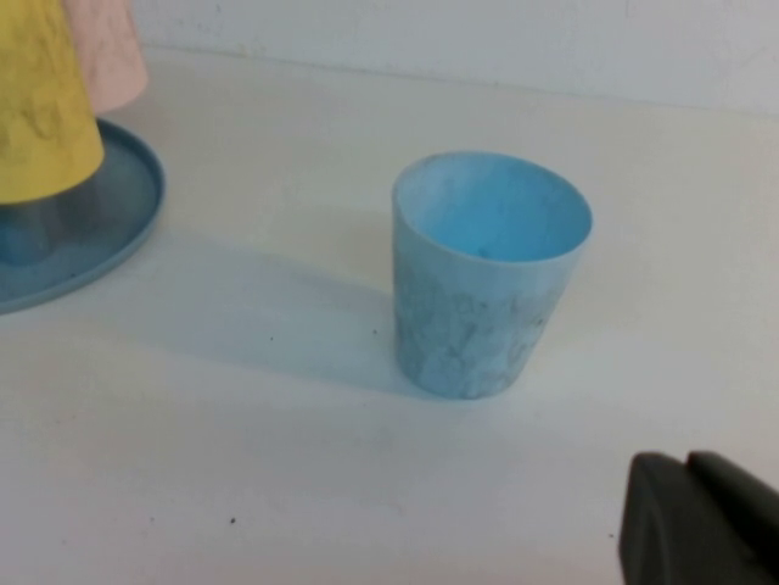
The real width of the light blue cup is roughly 68 mm.
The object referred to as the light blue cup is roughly 104 mm long.
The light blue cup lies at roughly 260 mm from the camera.
